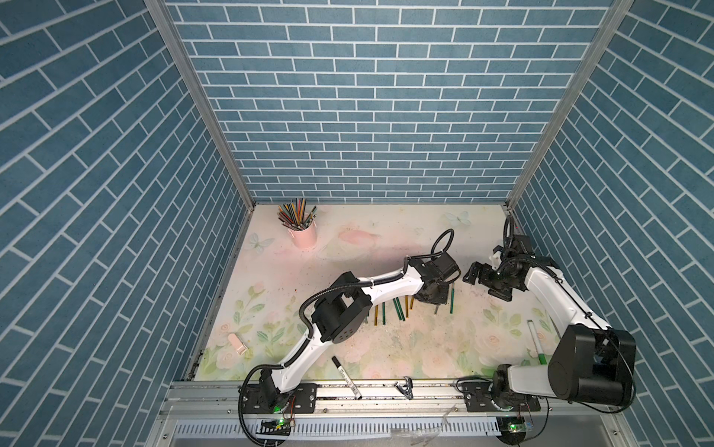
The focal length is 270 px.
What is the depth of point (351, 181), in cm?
118.5
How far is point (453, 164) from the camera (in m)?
1.11
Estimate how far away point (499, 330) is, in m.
0.88
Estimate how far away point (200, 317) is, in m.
0.91
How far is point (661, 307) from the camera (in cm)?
62.6
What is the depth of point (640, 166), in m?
0.67
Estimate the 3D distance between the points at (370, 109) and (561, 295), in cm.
76.4
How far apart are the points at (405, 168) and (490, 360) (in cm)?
74.2
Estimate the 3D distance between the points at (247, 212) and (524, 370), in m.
1.19
